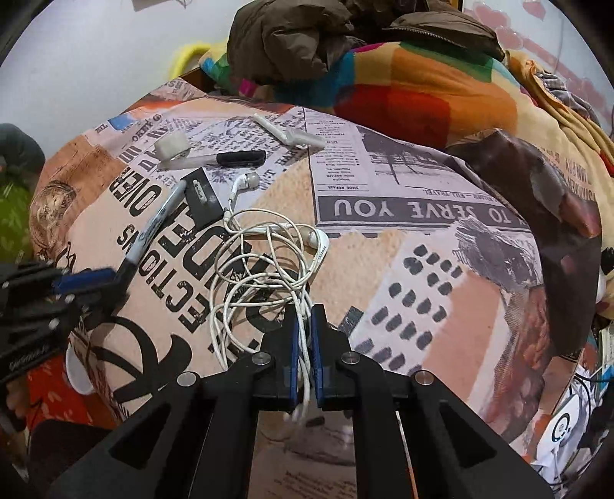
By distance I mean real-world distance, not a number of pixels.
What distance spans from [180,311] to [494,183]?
0.334 meters

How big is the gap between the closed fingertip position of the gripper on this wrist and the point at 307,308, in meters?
0.007

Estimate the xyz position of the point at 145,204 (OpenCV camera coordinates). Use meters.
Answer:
(-0.153, -0.050, 0.195)

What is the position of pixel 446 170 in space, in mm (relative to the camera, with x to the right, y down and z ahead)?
(139, -79, 183)

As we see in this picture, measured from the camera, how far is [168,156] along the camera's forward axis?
208mm

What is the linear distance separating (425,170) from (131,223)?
0.912 ft

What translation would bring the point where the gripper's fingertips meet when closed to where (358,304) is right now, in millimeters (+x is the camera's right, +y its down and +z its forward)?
(33, -7, 2)

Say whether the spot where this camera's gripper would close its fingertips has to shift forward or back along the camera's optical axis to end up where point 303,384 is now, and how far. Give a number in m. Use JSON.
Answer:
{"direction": "back", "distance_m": 0.020}

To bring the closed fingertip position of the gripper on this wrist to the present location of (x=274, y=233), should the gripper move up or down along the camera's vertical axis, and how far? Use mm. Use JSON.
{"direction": "up", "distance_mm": 51}

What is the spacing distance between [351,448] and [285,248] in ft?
0.421

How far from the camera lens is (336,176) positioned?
0.184 metres

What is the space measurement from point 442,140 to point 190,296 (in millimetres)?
316

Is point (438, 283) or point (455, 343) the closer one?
point (455, 343)

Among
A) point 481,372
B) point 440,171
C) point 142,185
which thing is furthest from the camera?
point 142,185

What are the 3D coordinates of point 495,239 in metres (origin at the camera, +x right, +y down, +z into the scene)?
(0.158, -0.012, 0.142)

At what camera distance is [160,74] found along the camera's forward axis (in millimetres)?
772

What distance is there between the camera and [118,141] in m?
0.282

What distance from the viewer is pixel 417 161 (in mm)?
189

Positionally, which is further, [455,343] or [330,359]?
[455,343]

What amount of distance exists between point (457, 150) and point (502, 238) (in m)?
0.144

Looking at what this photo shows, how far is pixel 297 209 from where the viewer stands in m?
0.170

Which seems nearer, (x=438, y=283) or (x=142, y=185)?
(x=438, y=283)

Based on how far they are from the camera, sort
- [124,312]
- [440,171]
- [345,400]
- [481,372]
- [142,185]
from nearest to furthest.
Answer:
[345,400], [481,372], [124,312], [440,171], [142,185]

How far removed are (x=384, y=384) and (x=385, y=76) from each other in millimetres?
348

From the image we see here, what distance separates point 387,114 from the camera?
0.864ft

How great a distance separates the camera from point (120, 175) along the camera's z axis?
0.238 meters

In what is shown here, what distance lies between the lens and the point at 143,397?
0.355ft
